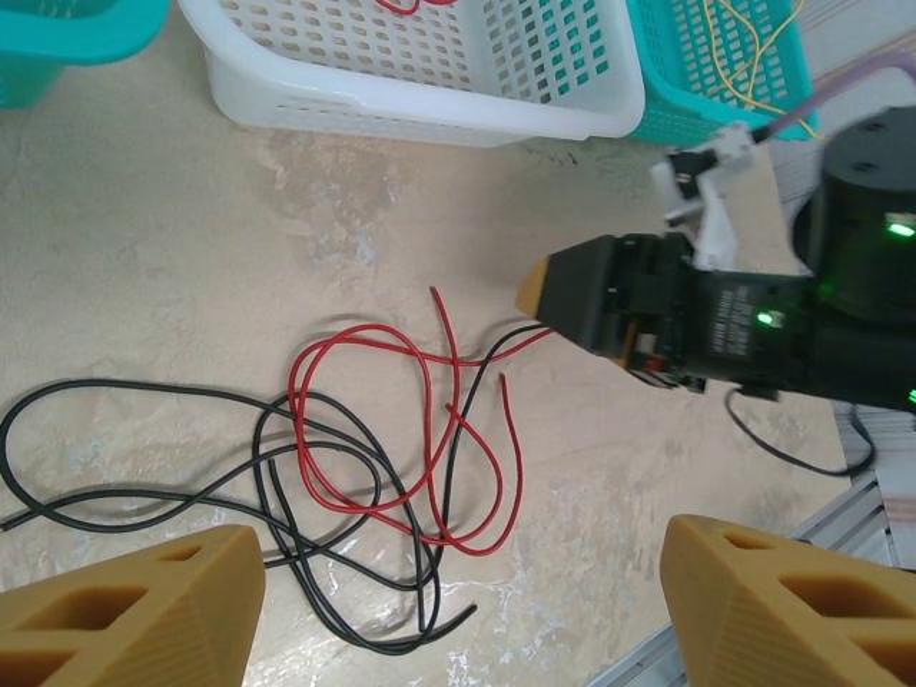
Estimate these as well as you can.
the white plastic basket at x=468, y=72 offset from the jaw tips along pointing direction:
37 centimetres
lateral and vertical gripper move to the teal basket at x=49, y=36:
left by 12 centimetres; up by 8 centimetres
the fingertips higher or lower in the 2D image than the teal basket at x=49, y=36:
lower
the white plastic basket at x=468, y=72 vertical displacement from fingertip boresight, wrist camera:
up by 7 centimetres
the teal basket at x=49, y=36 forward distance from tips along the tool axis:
12 centimetres
